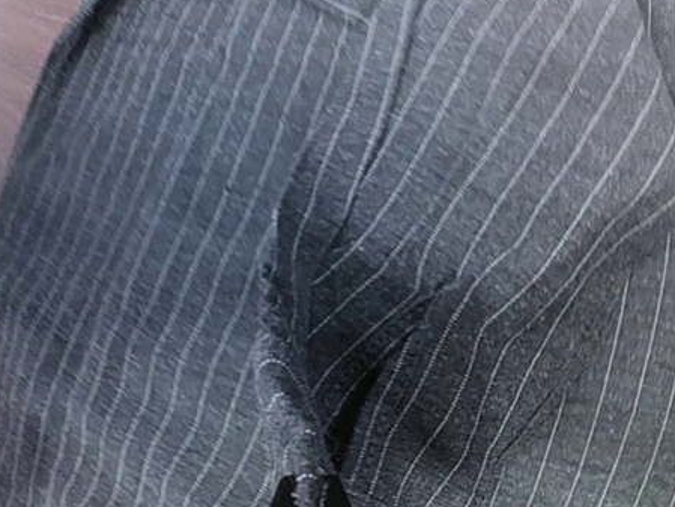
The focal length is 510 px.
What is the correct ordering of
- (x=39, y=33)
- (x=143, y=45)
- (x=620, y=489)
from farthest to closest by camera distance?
(x=39, y=33) > (x=143, y=45) > (x=620, y=489)

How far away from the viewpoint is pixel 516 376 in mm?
140

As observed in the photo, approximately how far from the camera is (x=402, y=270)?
6.07 inches

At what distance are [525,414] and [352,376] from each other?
0.053 m

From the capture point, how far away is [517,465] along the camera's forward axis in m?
0.136

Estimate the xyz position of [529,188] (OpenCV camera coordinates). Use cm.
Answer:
(5.8, -1.9, 14.4)

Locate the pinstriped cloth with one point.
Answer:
(301, 382)

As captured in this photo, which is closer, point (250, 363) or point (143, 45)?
point (250, 363)

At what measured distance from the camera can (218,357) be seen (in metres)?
0.171

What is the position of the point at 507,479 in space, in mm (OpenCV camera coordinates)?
(51, 66, 135)

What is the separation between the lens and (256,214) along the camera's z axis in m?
0.173

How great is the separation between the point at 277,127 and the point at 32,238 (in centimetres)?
13.9

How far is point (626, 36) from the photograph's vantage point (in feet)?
0.466

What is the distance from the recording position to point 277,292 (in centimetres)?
16.2

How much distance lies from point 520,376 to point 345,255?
65 millimetres

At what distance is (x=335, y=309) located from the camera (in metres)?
0.157

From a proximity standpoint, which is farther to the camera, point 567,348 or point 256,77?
point 256,77

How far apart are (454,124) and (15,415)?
0.745 ft
